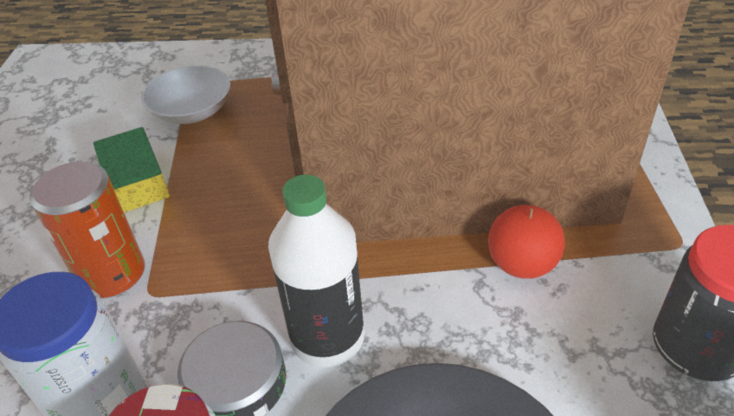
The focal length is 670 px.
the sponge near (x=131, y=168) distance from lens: 711 millimeters
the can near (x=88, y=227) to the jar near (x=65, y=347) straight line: 154 millimeters
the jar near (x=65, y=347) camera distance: 444 millimeters
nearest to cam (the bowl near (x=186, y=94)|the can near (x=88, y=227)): The can
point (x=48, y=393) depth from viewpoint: 463 millimeters
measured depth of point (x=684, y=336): 522 millimeters
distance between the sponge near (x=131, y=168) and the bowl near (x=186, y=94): 191 millimeters
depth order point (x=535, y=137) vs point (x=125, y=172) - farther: Point (x=125, y=172)
